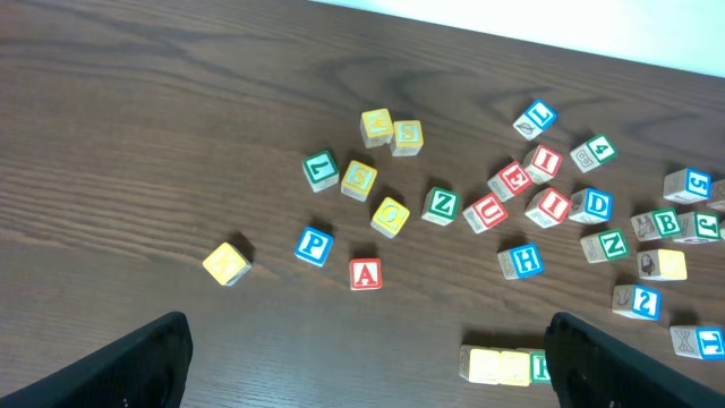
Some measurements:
Question: If the camera pans steadily, which direction, left or right, keeps the yellow cube at (228, 265) in view the longest?
Answer: Left

Question: Hauling the yellow cube at (228, 265) over to the yellow block at (514, 363), which side of the yellow cube at (228, 265) is the leading side, right or left?
Answer: Right

Question: Suppose you trimmed away the left half of the picture. Would most of the yellow block at (514, 363) remain?
Answer: Yes

Question: If the robot collected items in top-down order as shown in the photo, which of the yellow cube at (228, 265) or the yellow block at (514, 363) would be collected earlier?
Answer: The yellow cube

